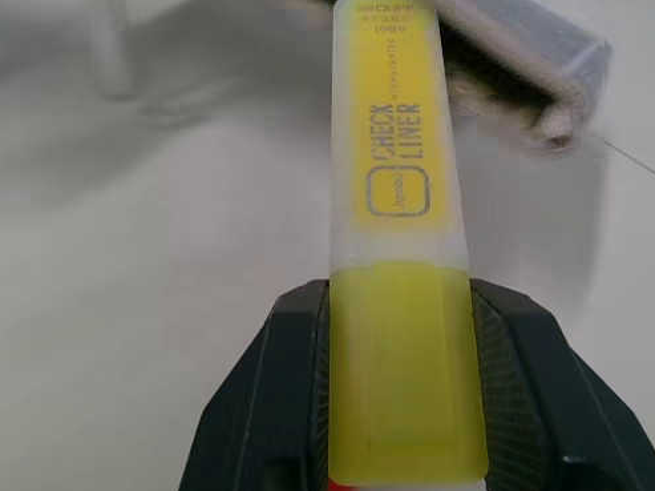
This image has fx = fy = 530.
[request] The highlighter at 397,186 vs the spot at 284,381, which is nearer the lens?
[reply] spot at 284,381
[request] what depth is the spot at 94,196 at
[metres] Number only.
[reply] 0.166
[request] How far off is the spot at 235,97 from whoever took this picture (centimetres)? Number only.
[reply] 21.0
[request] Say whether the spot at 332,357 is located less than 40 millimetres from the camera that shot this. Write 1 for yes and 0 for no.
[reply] 0
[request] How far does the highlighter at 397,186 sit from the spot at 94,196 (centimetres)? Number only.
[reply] 10.8
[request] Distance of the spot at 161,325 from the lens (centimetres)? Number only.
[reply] 13.7
